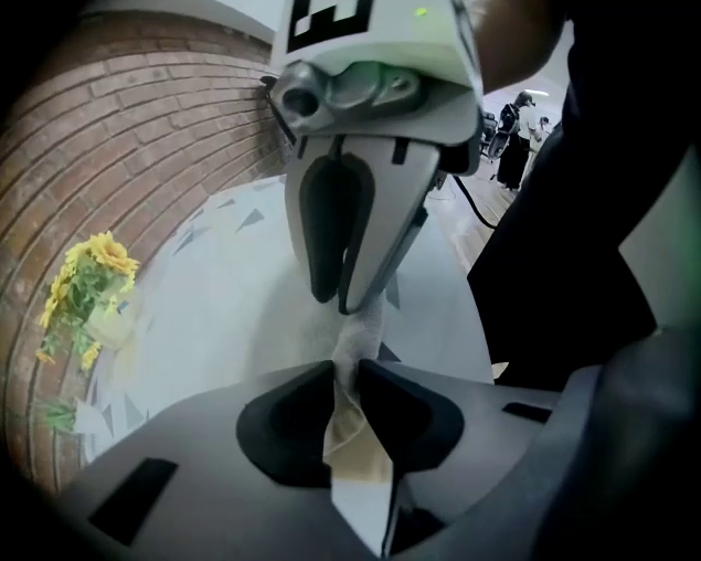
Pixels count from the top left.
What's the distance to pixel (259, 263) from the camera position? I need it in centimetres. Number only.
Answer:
19
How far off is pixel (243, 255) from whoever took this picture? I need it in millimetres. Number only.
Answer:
205
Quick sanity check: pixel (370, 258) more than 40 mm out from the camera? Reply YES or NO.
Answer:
YES
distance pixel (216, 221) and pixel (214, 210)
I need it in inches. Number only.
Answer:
4
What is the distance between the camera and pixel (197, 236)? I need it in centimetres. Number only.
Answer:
27
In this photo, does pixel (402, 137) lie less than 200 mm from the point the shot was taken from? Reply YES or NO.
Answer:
YES
